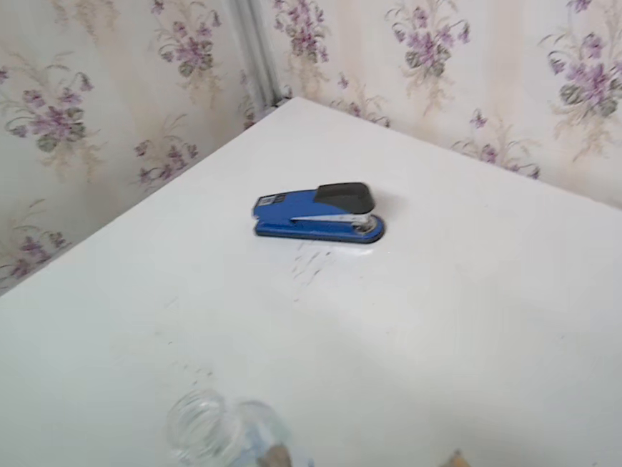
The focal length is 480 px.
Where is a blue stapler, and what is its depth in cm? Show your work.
Location: (329, 213)
Edges: (319, 187), (319, 239)
Apparent size = 239 - 187 = 52 px
Physical size ≈ 5.7 cm
Distance = focal length × physical size / apparent size = 480 × 5.7 / 52 = 52.6 cm
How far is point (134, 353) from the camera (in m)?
0.479
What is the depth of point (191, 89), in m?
0.766
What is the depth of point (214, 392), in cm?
43.5
